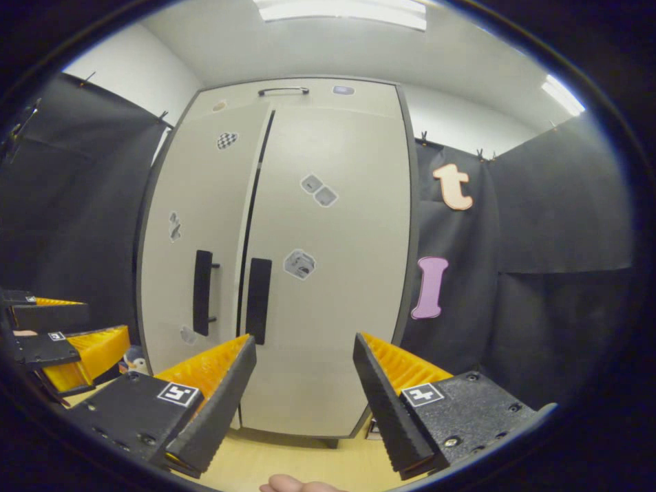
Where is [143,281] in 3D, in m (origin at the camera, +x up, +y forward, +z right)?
(-0.080, 0.318, -0.365)

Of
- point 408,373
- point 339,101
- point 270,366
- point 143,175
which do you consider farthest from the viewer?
point 143,175

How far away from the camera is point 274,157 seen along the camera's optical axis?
0.961ft

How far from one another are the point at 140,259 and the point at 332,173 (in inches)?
16.25

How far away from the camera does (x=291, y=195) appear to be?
11.21 inches

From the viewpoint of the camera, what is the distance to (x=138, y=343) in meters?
0.524

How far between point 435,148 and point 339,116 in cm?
76.9

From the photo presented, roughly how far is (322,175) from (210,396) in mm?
296

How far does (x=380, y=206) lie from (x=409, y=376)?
0.250m

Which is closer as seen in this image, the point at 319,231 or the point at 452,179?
the point at 319,231

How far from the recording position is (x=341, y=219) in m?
0.287

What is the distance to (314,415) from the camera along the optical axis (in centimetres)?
27.2

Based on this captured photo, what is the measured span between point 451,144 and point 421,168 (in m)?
0.270

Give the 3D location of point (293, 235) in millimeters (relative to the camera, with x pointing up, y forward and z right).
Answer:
(15, 278, -44)

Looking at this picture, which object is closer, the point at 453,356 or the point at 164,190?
the point at 164,190

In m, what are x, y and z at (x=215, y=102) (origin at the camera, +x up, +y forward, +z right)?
(0.389, 0.356, -0.246)

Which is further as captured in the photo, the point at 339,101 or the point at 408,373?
the point at 339,101

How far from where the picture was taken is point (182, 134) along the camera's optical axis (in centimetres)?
34.7

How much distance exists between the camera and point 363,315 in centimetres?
28.6

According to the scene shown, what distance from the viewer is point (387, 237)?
0.965 feet

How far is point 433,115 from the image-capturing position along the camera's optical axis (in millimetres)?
866

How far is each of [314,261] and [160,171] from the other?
394 millimetres

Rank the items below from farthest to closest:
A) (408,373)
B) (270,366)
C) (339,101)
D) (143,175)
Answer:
1. (143,175)
2. (339,101)
3. (270,366)
4. (408,373)
